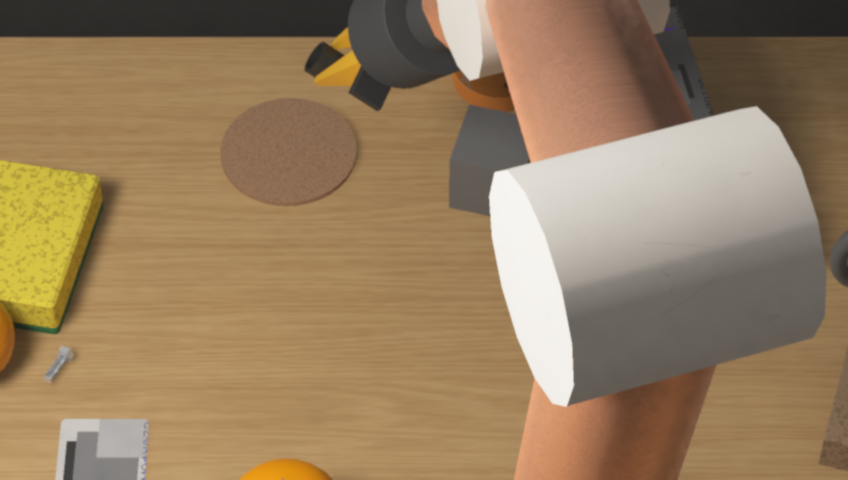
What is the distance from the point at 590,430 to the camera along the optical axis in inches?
42.49

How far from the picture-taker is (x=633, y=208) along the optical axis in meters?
0.970

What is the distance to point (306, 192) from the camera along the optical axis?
5.683 ft

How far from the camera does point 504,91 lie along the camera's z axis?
1764 mm

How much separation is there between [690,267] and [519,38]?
0.261 m

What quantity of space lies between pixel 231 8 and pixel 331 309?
65.6 centimetres

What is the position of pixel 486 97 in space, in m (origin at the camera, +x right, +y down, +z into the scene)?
(0.042, -0.096, 1.771)

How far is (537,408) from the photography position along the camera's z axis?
3.657 feet

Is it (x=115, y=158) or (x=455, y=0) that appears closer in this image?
(x=455, y=0)

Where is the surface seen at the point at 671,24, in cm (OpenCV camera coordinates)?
(16.2, -14.1, 172.7)

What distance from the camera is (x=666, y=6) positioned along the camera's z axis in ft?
4.416

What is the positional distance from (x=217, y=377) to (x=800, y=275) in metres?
0.721

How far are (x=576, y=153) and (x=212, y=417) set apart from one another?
0.673 m

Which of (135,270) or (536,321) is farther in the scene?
(135,270)

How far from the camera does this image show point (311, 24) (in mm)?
2294

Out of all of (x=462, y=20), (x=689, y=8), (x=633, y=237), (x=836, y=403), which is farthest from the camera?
(x=689, y=8)

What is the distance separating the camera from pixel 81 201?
1692 millimetres
